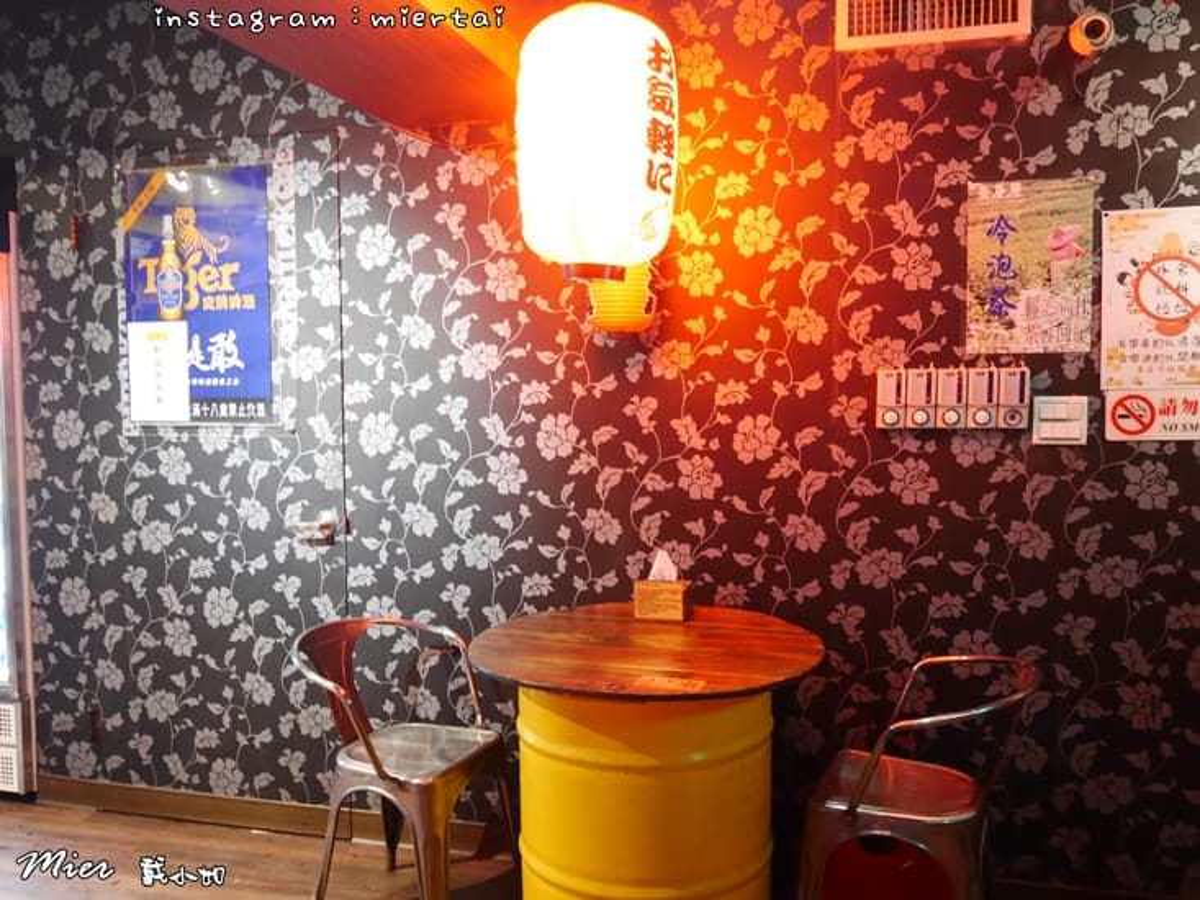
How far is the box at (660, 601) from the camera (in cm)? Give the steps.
Edge pixels: (633, 601), (688, 601)
True span ≈ 14.0 cm
Span in pixels = 688 - 633 = 55 px
Focal length ≈ 1040 px
Distance = focal length * true span / span in pixels = 1040 * 14.0 / 55 = 264.7 cm
